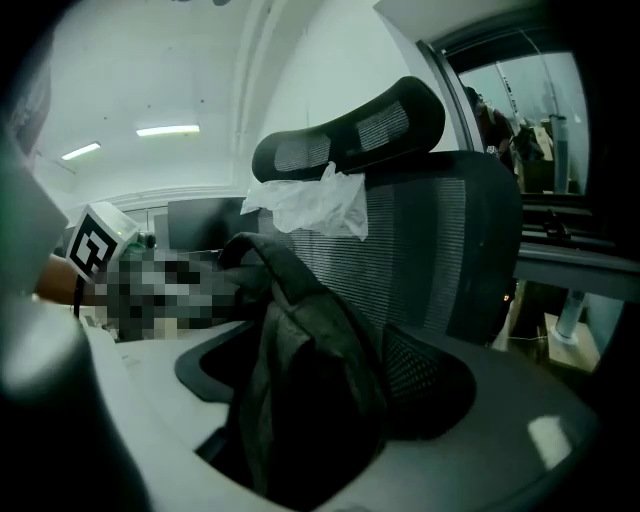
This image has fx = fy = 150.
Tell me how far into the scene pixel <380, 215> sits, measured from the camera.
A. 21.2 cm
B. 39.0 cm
A
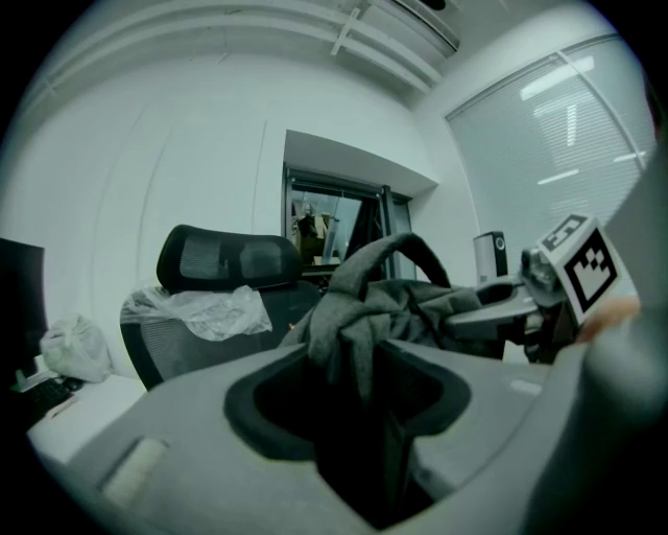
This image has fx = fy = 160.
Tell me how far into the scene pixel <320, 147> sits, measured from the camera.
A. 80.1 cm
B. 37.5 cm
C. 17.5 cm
A
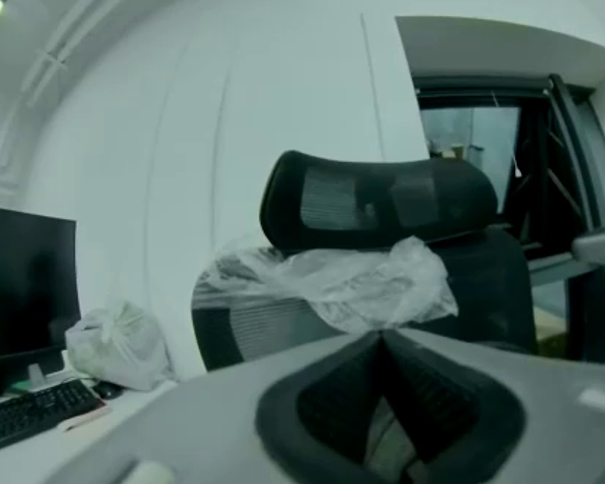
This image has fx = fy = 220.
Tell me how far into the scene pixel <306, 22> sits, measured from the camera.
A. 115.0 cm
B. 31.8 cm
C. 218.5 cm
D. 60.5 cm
D
